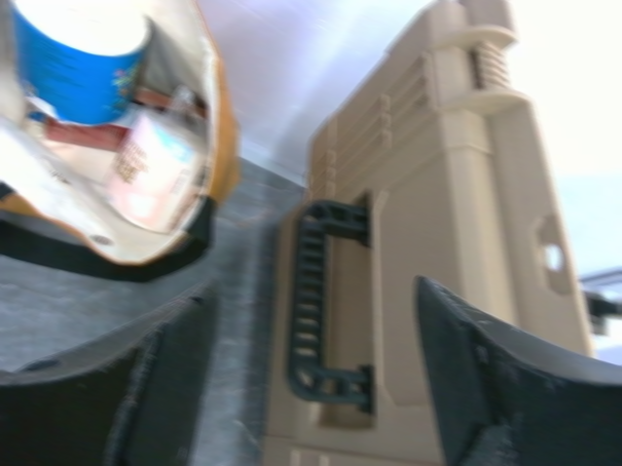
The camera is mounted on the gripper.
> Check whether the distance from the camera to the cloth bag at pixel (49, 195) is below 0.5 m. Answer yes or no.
Yes
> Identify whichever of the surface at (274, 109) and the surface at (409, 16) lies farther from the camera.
The surface at (274, 109)
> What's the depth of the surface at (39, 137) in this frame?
Approx. 0.475 m
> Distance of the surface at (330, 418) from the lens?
Approx. 0.293 m
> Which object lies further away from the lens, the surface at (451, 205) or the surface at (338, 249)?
The surface at (338, 249)
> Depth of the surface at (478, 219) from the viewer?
Approx. 0.218 m
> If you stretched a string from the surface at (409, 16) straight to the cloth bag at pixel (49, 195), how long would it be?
Approx. 0.392 m
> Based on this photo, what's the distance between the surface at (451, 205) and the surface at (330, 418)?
Approx. 0.178 m
